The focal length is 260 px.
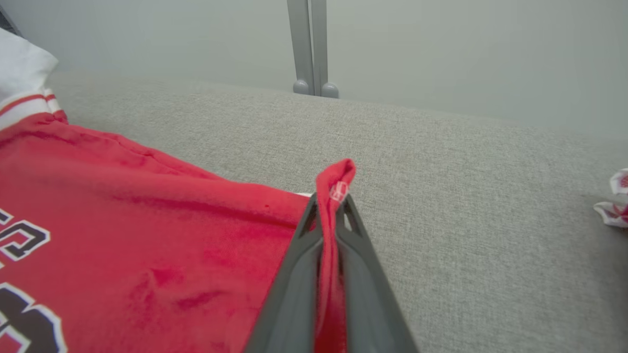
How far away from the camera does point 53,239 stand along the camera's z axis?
0.148 meters

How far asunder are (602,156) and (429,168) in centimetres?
16.7

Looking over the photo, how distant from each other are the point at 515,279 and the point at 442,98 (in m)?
0.468

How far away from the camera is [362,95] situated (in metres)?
0.578

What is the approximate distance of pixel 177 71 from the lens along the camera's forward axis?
0.711 meters

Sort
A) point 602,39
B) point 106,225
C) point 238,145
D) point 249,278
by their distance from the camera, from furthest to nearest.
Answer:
point 602,39 > point 238,145 > point 106,225 > point 249,278

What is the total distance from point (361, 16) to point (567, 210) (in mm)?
446

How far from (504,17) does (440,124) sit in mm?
307

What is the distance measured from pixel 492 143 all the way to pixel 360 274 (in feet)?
0.747

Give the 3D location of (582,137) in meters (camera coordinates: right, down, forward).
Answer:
(0.269, -0.039, 0.242)

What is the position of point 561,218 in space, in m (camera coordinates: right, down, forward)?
(0.167, 0.028, 0.165)

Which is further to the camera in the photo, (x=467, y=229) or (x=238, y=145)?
(x=238, y=145)

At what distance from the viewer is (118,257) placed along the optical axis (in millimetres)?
140

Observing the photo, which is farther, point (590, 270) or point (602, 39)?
point (602, 39)

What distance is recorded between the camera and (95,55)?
778mm

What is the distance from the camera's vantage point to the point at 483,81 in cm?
47.5

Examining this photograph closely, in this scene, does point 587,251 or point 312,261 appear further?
point 587,251

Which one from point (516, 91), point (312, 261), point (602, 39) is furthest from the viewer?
point (516, 91)

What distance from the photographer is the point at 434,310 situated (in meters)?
0.128

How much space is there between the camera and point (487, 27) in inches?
16.32

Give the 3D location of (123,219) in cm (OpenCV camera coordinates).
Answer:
(-11.2, 2.5, 15.3)

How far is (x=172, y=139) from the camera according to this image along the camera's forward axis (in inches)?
9.29

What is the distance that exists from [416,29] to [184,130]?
0.428 metres
